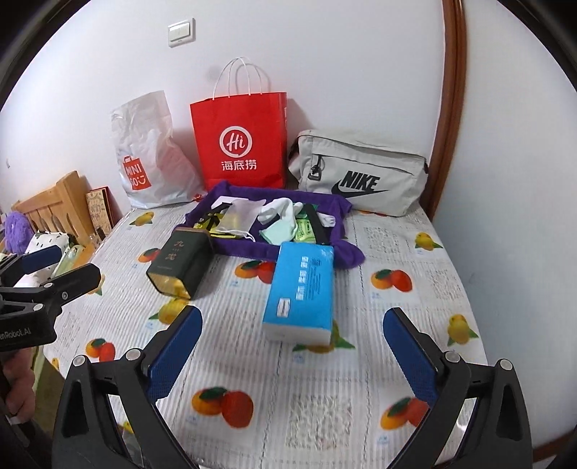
A gripper closing on the blue tissue pack seen at (x=299, y=305) needs an opening of about 84 mm.
In camera coordinates, the purple fabric tray seen at (x=349, y=256) has a depth of 394 mm.
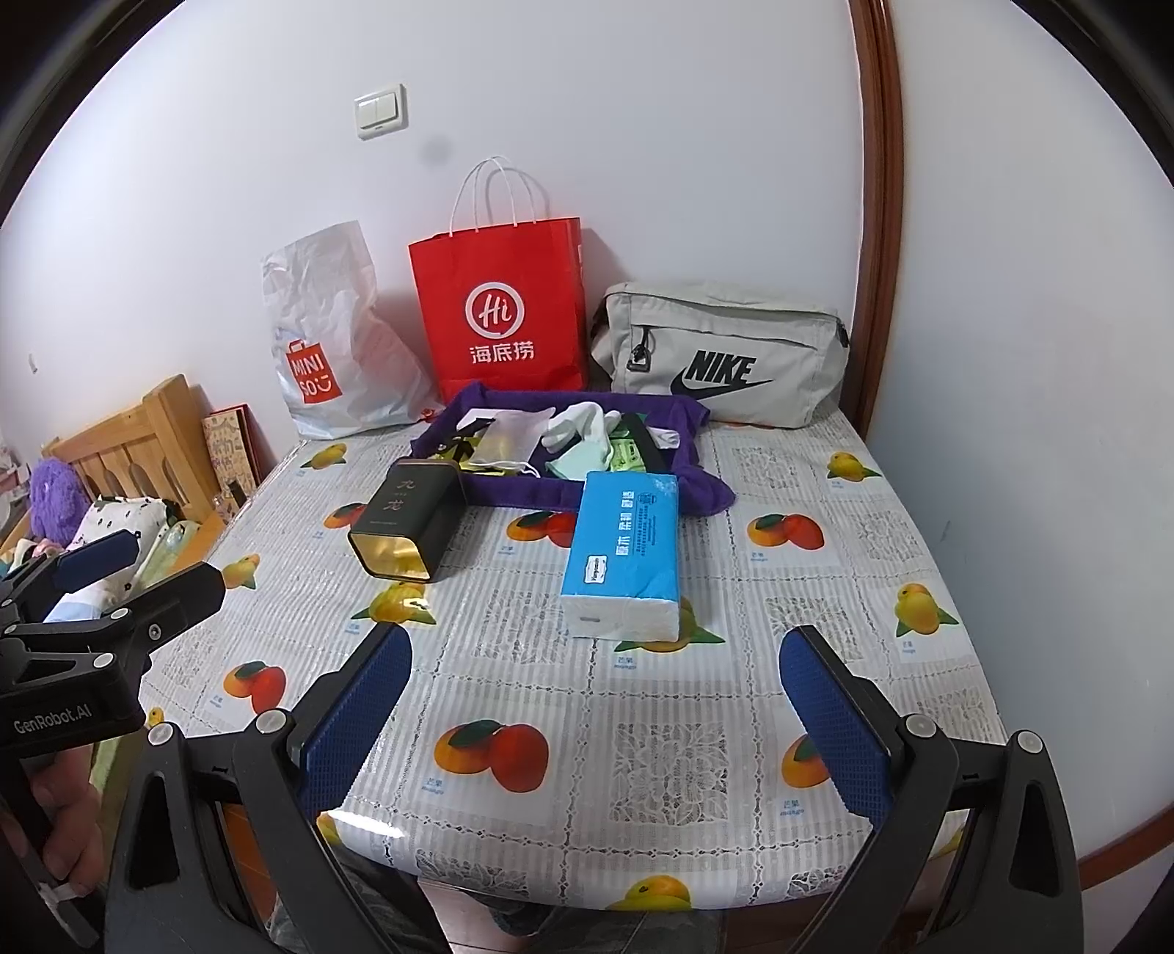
In camera coordinates, the blue tissue pack seen at (x=621, y=591) has a depth of 322 mm.
